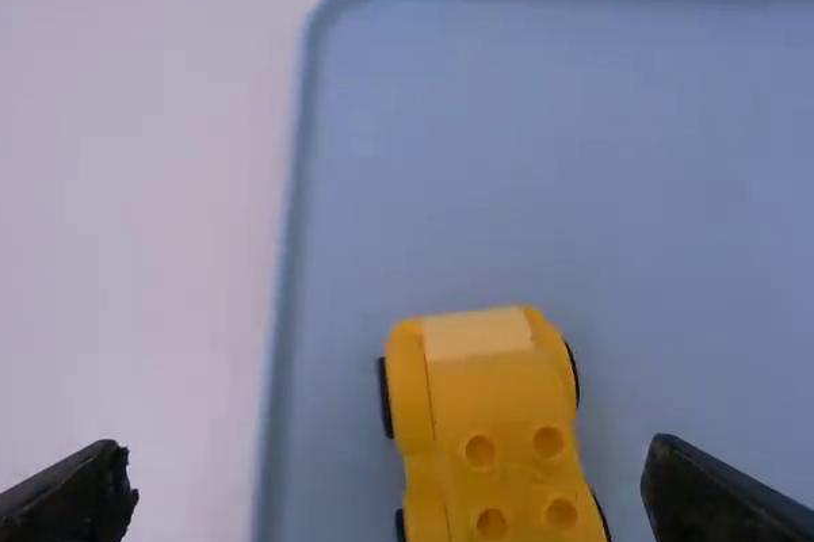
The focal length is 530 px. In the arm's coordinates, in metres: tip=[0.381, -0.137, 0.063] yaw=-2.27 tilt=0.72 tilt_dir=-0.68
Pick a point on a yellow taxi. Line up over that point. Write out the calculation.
Yellow taxi: pixel (496, 445)
Going straight down, the gripper lands at: (391, 449)
Offset right in the picture ≈ 0.027 m
Offset up in the picture ≈ 0.002 m
Picture right, in the arm's axes = (cos(yaw), sin(yaw)) = (cos(-2.27), sin(-2.27)) = (-0.644, -0.765)
Picture up, in the arm's axes = (-sin(yaw), cos(yaw)) = (0.765, -0.644)
Move = offset right * picture right + offset up * picture up = 0.027 * (-0.644, -0.765) + 0.002 * (0.765, -0.644) = (-0.016, -0.022) m
Goal = tip + move = (0.381, -0.137) + (-0.016, -0.022) = (0.365, -0.159) m
Distance to move = sqrt((-0.016)^2 + (-0.022)^2) = 0.027 m
Lined up already (within 0.02 m)? 0.027 >= 0.02, so no
